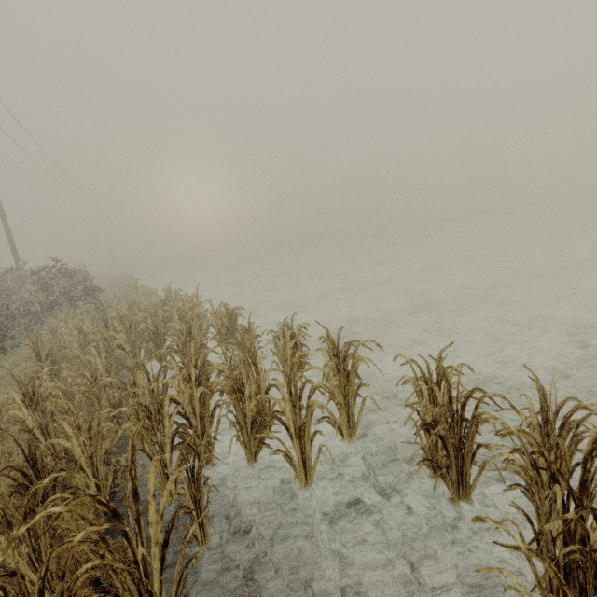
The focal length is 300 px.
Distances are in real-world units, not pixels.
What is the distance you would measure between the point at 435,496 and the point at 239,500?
2.43 meters

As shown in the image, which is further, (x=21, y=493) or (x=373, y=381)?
(x=373, y=381)

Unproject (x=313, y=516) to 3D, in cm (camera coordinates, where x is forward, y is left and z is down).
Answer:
(352, -18, 257)

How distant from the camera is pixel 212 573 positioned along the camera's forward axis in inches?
120

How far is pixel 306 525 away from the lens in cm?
343

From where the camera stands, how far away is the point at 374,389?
19.7 ft

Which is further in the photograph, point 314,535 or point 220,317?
point 220,317

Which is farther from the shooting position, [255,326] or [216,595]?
[255,326]

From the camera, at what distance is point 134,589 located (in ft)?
7.07

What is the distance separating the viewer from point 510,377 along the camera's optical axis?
223 inches

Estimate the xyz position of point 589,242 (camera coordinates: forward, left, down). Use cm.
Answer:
(1684, -1640, -313)

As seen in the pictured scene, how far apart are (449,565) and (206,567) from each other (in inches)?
95.1

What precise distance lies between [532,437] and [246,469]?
3666mm

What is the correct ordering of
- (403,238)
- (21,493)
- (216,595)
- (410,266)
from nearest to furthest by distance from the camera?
(216,595) < (21,493) < (410,266) < (403,238)

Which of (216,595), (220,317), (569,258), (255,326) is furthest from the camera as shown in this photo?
(569,258)

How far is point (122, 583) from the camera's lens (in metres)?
2.09

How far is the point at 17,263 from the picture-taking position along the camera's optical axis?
1642cm

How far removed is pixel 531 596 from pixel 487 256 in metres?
19.4

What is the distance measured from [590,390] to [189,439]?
6460mm

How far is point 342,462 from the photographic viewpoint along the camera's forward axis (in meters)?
4.29

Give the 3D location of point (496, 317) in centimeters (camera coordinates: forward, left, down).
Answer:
(859, -570, 55)

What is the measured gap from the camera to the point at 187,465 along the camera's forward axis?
2.55 metres
